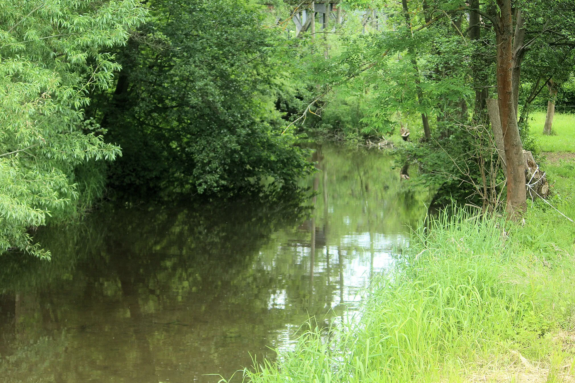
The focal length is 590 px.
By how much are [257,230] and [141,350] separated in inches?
277

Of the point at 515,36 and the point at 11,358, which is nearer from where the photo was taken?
the point at 11,358

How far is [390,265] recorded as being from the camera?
26.1 feet

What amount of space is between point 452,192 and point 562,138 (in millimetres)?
9050

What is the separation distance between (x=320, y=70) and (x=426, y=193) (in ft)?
24.9

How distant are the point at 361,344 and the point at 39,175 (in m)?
5.53

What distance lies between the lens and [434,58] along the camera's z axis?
11487 millimetres

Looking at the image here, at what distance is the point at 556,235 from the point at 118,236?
8986mm

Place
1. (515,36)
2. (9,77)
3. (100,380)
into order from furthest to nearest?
1. (515,36)
2. (9,77)
3. (100,380)

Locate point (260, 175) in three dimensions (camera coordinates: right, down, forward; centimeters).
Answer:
(-103, -59, 2202)

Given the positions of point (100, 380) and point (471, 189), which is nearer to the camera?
point (100, 380)

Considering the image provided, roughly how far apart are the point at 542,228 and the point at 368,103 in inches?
195

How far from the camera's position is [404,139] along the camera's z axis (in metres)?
23.3

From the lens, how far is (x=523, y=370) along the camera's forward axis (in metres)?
4.67

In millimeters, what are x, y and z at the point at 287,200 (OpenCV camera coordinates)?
(9, 270, 18219)

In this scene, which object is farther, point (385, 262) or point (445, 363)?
point (385, 262)

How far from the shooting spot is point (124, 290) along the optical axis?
9404 mm

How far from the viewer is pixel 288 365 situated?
496cm

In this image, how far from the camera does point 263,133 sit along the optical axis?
56.0 feet

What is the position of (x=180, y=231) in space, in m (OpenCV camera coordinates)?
(-2.54, 0.95, 13.90)

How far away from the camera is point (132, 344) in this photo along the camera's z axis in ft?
23.9

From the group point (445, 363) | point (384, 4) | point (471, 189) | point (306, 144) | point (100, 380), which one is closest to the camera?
point (445, 363)

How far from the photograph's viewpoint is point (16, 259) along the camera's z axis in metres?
10.8
